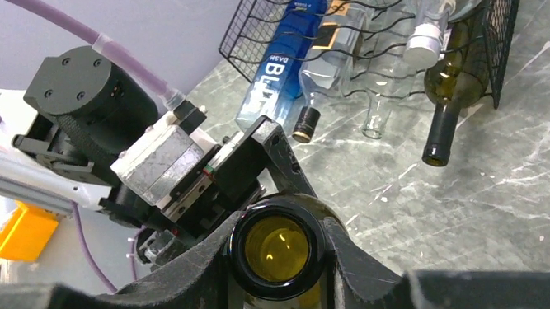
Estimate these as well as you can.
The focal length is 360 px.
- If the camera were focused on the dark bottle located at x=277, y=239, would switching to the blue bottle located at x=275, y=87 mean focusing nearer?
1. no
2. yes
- 1
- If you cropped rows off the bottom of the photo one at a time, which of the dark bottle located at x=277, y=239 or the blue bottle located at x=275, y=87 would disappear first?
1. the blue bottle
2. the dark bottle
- 2
